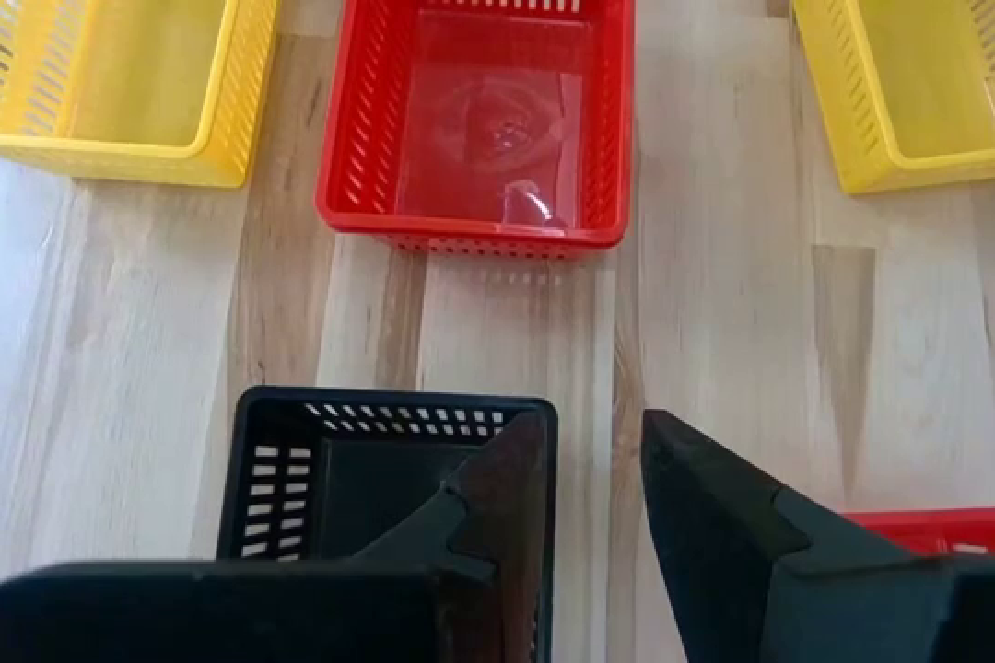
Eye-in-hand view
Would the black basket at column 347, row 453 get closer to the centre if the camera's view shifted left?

yes

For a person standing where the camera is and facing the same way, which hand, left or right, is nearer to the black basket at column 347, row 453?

left

